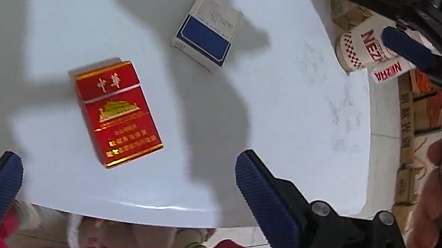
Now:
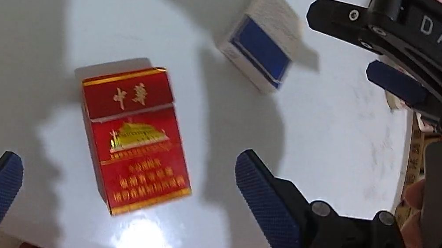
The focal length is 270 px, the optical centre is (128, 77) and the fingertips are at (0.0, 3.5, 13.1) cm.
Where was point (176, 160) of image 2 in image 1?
[147, 123]
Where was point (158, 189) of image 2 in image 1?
[138, 145]
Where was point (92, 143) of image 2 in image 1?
[87, 117]
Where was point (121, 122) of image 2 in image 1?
[105, 101]
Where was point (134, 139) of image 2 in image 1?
[115, 112]
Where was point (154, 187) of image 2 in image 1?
[135, 144]
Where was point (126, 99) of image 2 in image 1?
[106, 85]
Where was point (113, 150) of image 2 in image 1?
[101, 120]
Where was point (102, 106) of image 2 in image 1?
[91, 92]
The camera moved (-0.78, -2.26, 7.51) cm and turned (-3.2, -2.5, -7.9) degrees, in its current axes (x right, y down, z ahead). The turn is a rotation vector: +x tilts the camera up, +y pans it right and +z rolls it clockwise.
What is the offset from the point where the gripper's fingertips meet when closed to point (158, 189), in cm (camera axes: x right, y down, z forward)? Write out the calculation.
Same point in image 1: (138, 145)
Lens distortion: too large to triangulate
Estimated depth: about 16.0 cm
Right of the camera: about 1.9 cm
Down from the camera: about 7.1 cm
Offset = (right, down, depth) - fingertips = (1.9, 7.1, 16.0) - (0.0, 3.5, 13.1) = (1.9, 3.6, 2.9) cm
Between the fingers? no
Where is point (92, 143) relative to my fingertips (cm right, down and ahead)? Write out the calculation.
Same point in image 1: (87, 117)
Lens distortion: small
Without the rotation = (87, 117) rotated by (3.2, 2.5, 7.9) degrees = (95, 96)
Parallax in y = 96 - 143 = -47 px
Pixels from centre = 96 - 77 = 19 px
Depth = (focal length * move down - pixels from centre * move ahead) / parallax = (270 * (-2.26) - 19 * 7.51) / (-47) = (-610.2 - 142.69) / (-47) = -752.89 / (-47) = 16.0 cm
Right of the camera = (x - centre x) * depth / focal length = (92 - 128) * 16.0 / 270 = -2.1 cm
Down from the camera = (y - centre y) * depth / focal length = (143 - 77) * 16.0 / 270 = 3.9 cm
Offset = (right, down, depth) - fingertips = (-2.1, 3.9, 16.0) - (0.0, 3.5, 13.1) = (-2.1, 0.4, 2.9) cm
Between the fingers? no
